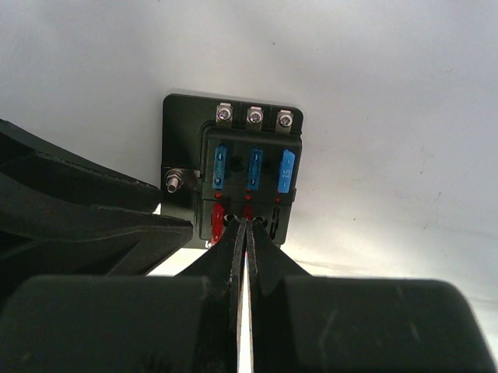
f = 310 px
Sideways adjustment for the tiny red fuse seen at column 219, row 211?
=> 1.0 centimetres to the left
